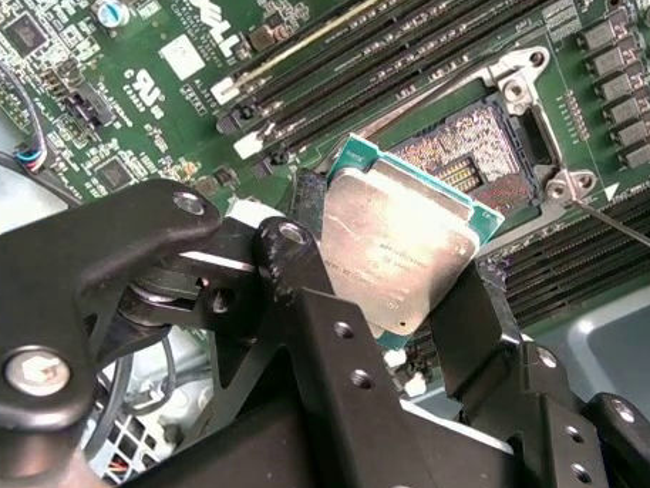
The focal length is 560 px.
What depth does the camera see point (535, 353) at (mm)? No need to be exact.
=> Somewhere near 116 mm.
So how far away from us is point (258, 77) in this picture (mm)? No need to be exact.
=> The depth is 213 mm.
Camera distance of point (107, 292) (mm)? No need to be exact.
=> Close to 88 mm.
